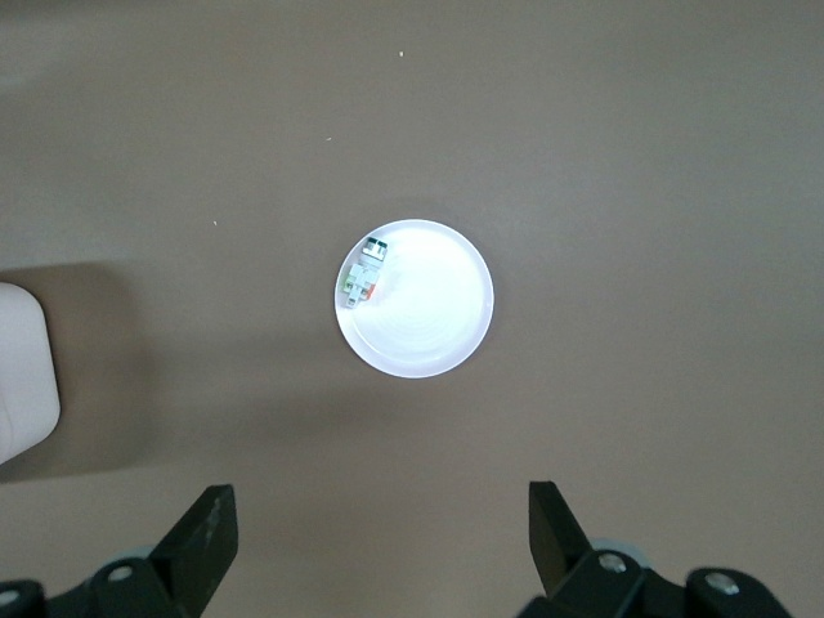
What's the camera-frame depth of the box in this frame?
around 54.3 centimeters
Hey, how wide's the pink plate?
around 18.5 centimeters
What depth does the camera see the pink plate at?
around 59.7 centimeters
